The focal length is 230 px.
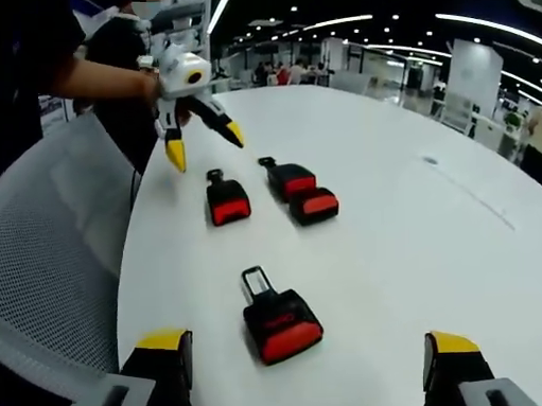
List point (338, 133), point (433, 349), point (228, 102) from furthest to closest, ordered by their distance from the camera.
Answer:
point (228, 102)
point (338, 133)
point (433, 349)

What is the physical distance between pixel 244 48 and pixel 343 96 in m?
5.744

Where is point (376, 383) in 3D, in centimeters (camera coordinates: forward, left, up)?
(11.6, -7.6, -13.6)

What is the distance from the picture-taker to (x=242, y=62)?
5412mm

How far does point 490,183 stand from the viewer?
1.159ft

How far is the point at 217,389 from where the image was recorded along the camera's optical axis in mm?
124

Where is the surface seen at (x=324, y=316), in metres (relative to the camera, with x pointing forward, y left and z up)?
(0.172, -0.044, -0.097)

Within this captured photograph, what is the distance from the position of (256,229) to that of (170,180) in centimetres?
23.3

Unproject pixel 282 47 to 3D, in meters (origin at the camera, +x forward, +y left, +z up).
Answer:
(5.263, -0.164, 4.426)

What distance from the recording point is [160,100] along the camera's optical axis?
0.996 ft

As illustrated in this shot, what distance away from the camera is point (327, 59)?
15.624ft

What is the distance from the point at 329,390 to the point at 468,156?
729 millimetres

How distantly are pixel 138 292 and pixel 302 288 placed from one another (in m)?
0.178

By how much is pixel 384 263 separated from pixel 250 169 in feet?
0.914

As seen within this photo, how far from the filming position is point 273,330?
142 millimetres

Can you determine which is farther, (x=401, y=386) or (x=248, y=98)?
(x=248, y=98)

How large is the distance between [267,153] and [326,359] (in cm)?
39.6

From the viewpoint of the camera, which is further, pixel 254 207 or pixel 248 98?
pixel 248 98

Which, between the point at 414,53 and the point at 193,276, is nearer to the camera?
the point at 193,276

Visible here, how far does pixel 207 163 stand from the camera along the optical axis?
0.446 meters

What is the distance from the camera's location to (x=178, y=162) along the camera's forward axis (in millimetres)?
298

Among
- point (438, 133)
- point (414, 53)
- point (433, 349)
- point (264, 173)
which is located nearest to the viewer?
point (433, 349)

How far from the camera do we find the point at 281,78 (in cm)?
462.9
